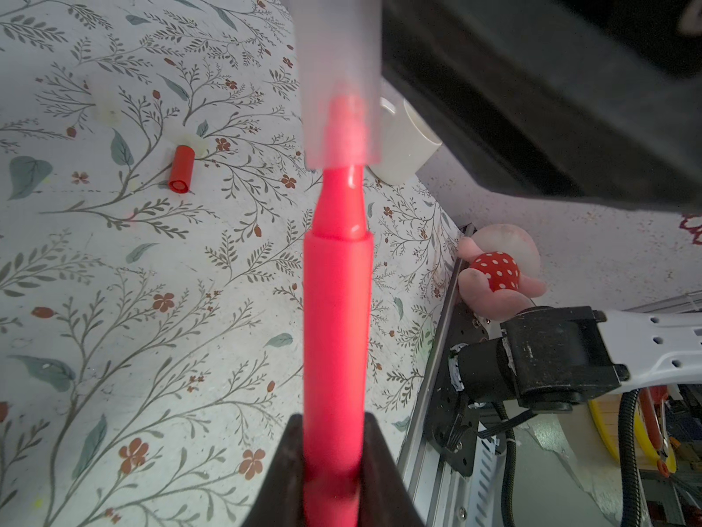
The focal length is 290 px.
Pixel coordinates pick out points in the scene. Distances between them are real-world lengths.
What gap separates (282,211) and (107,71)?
0.186 m

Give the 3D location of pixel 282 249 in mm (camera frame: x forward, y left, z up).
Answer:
(291, 69, 13)

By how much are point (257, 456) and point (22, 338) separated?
0.513 feet

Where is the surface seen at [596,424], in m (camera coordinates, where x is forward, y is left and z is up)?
(0.591, -0.465, -0.284)

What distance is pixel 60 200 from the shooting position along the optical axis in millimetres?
189

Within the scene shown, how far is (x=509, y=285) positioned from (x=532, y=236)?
0.185 meters

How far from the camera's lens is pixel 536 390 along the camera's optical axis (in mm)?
282

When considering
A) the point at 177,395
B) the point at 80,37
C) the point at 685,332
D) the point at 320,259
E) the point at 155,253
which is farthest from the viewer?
the point at 685,332

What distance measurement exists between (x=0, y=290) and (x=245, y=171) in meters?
0.198

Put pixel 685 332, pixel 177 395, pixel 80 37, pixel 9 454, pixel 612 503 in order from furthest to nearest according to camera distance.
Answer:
pixel 612 503 → pixel 685 332 → pixel 80 37 → pixel 177 395 → pixel 9 454

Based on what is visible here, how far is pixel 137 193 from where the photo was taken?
223 mm

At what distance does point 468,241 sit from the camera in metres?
0.497

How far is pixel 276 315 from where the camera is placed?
259 millimetres

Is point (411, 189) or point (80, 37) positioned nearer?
point (80, 37)

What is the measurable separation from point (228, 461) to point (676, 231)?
66.6 centimetres

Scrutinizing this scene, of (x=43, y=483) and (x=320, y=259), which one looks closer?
(x=320, y=259)

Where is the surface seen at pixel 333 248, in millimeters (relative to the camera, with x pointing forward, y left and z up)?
(57, 4, 3)

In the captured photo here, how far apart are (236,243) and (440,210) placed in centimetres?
39.2

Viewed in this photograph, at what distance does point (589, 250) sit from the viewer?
21.38 inches

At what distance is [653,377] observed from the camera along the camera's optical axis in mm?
256

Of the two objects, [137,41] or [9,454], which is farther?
[137,41]

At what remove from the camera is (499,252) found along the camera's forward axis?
479 mm

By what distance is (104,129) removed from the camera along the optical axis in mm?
225
